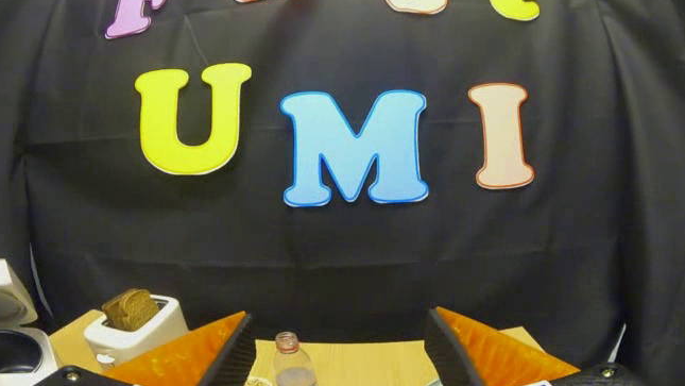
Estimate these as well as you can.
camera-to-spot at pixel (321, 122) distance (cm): 76.0
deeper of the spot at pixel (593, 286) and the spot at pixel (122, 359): spot at pixel (593, 286)
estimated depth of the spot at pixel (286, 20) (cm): 74.9
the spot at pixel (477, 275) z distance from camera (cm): 77.6
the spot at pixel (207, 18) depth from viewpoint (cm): 73.9
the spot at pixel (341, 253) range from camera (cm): 77.6
